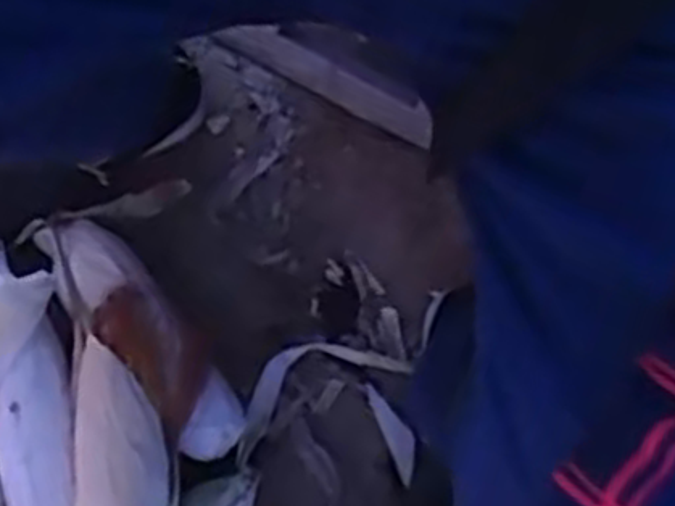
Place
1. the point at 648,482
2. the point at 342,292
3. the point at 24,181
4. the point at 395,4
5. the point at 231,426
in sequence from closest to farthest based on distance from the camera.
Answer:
the point at 648,482 → the point at 395,4 → the point at 24,181 → the point at 231,426 → the point at 342,292

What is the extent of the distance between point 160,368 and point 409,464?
17.9cm

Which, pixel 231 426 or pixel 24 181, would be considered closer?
pixel 24 181

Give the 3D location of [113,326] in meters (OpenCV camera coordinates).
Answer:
(-0.137, 0.045, 0.683)

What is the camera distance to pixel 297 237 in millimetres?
792

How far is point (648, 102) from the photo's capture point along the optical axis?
0.407 metres

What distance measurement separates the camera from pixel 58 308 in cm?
69.7

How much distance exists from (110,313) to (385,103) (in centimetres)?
25.0

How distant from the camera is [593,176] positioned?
411 millimetres

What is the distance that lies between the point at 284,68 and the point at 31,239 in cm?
22.4

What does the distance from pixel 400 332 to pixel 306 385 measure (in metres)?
0.074

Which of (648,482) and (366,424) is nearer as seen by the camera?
(648,482)

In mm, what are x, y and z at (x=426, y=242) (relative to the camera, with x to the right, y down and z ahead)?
(61, -7, 789)

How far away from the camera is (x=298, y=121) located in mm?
810

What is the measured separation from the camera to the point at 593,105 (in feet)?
1.372

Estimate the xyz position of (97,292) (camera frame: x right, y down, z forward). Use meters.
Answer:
(-0.151, 0.025, 0.702)

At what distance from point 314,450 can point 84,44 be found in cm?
34.7

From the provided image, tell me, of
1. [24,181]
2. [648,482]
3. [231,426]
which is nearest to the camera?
[648,482]

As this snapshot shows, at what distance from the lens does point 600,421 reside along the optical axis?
32.6 cm

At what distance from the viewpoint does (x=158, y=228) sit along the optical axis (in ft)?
2.541

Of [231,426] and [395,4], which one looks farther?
[231,426]

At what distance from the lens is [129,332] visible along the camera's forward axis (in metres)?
0.685

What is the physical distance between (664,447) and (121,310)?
1.503 ft
